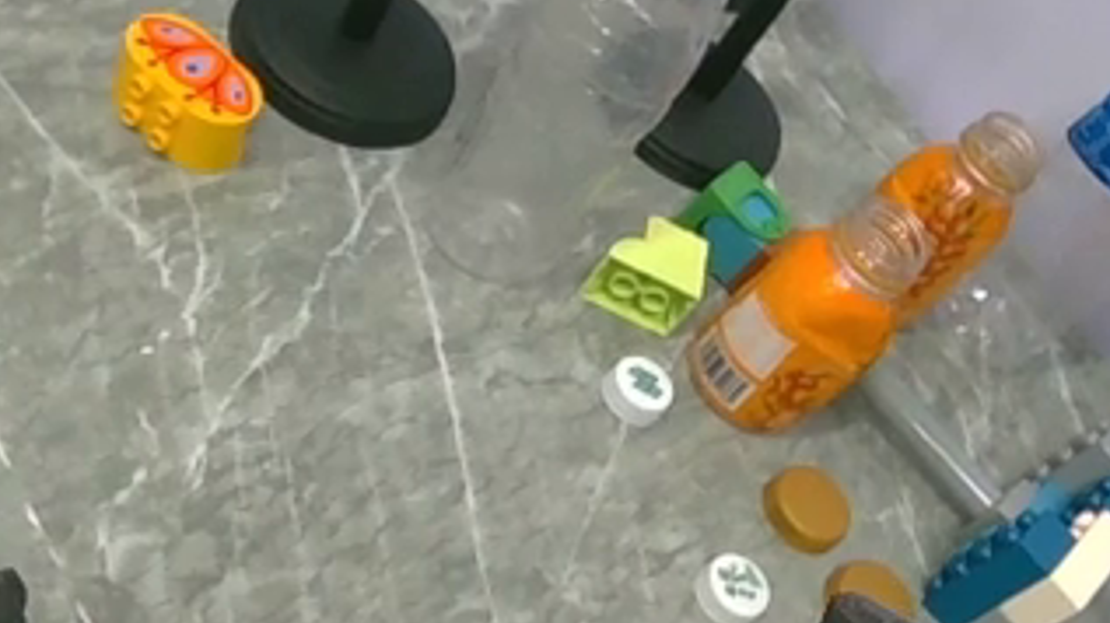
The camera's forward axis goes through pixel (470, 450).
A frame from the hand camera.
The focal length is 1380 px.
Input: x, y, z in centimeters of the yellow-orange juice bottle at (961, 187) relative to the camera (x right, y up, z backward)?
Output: (23.3, 12.5, -64.9)
